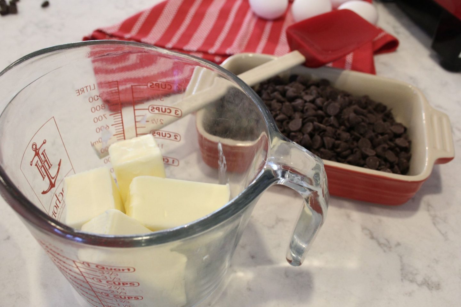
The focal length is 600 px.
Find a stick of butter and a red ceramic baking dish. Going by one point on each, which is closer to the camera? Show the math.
Stick of butter: at (173, 200), depth ≈ 37.8 cm
Red ceramic baking dish: at (355, 177), depth ≈ 43.4 cm
Compare the depths: 37.8 < 43.4
Closer to the camera: stick of butter
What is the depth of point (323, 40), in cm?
53.2
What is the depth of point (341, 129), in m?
0.481
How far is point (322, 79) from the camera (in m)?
0.528
